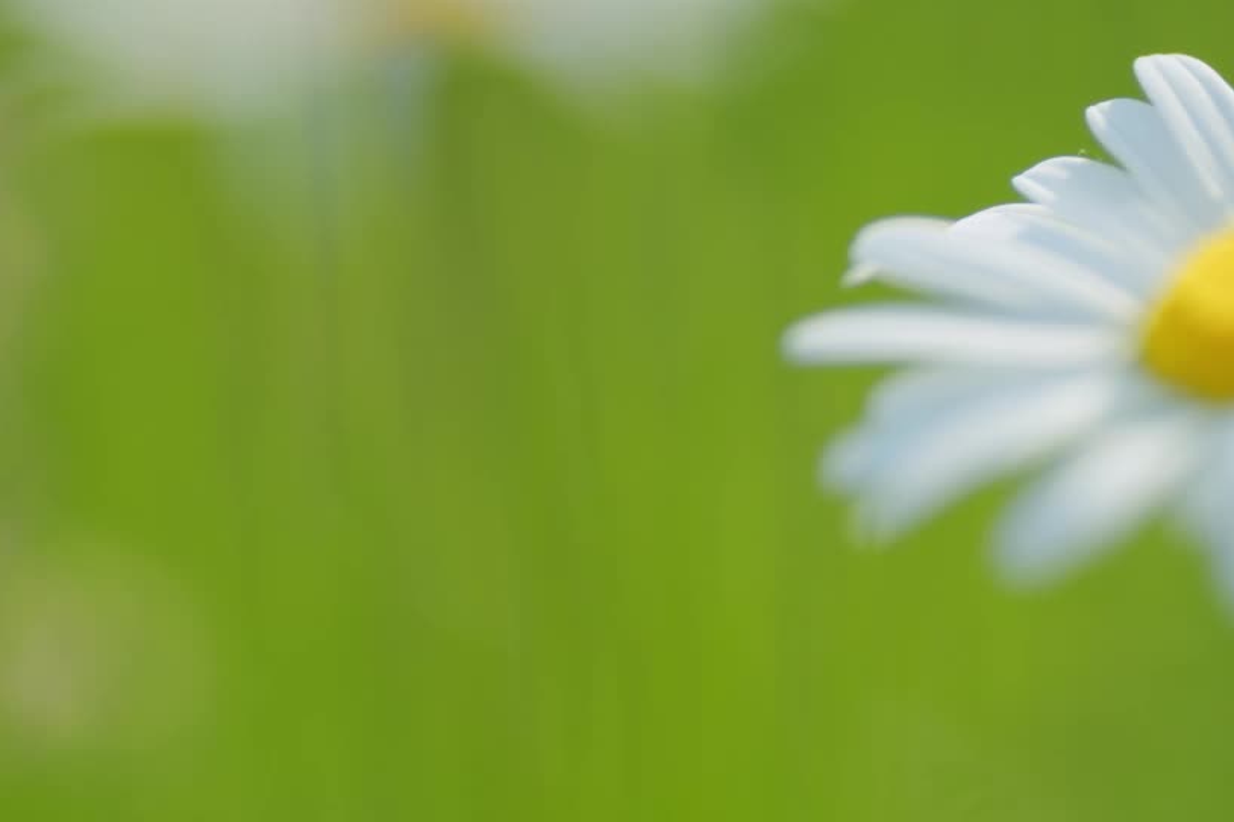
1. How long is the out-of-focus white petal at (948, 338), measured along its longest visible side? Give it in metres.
0.016
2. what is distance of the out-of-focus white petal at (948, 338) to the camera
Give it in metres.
0.166
